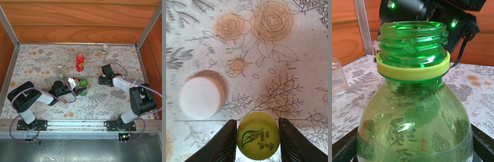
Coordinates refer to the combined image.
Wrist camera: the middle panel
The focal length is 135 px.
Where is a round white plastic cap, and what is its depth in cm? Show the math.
Position in the image: (201, 97)
Edges: (179, 97), (225, 97)
Apparent span = 225 - 179 = 46 px
True span ≈ 4.1 cm
Depth = focal length * true span / apparent span = 135 * 4.1 / 46 = 12.0 cm
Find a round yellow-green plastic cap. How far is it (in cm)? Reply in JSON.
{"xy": [258, 136], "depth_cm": 8.3}
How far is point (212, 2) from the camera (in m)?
0.13
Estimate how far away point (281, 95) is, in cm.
12.6
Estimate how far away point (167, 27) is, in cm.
13.4
